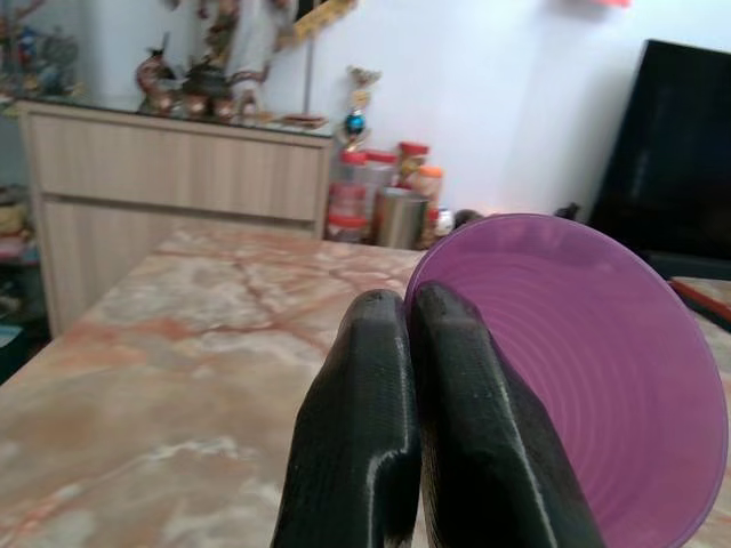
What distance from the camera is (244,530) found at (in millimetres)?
280

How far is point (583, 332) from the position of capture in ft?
0.42

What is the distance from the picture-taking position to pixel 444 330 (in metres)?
0.07

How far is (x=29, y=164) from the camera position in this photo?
90.4 cm

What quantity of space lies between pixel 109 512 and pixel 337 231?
3.123ft

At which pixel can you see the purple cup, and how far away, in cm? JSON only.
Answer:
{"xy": [593, 376], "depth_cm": 12.7}

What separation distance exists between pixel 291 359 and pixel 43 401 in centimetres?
20.8

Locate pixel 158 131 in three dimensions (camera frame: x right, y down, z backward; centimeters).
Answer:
(-40.7, -27.0, -88.8)

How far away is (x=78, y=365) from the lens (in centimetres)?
41.4

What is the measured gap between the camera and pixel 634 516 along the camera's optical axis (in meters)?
0.10

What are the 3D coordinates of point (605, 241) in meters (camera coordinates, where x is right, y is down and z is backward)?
(0.059, -0.008, -0.114)

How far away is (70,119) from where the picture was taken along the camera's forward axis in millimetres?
874

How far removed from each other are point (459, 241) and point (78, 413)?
36.5 cm

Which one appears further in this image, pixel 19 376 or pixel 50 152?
pixel 50 152

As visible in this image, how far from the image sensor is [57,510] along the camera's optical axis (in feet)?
0.91

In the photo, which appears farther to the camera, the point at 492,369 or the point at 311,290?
the point at 311,290

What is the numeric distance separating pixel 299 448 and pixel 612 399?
9.6 cm

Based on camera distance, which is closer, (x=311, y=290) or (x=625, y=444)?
(x=625, y=444)
